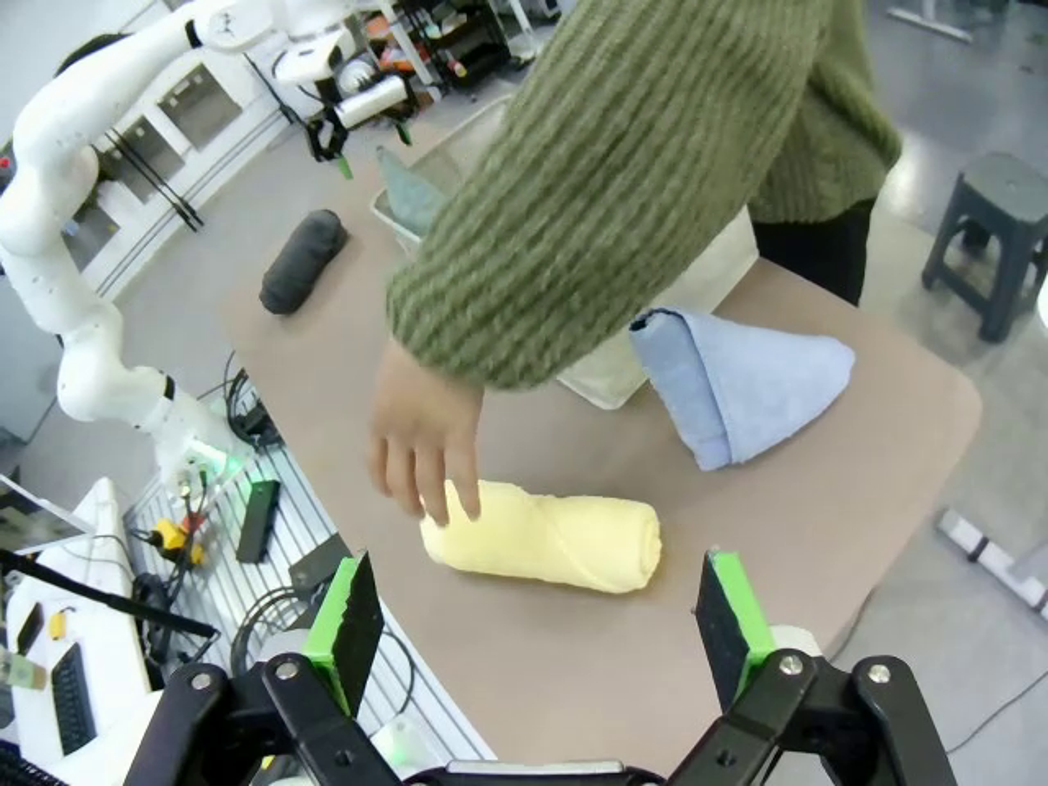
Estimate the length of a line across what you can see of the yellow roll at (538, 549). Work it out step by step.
Real size: about 7.5 cm
Edges: (535, 578), (546, 497)
Apparent size = sqrt((546 - 535)^2 + (578 - 497)^2) = 82 px
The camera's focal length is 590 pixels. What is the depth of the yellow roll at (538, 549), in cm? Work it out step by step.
Distance = focal length * real size / apparent size = 590 * 7.5 / 82 = 54.0 cm
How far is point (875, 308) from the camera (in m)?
1.53
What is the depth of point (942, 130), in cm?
172.7
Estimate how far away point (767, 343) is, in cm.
48.8
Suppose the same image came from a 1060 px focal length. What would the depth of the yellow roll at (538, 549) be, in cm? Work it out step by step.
Distance = focal length * real size / apparent size = 1060 * 7.5 / 82 = 97.0 cm
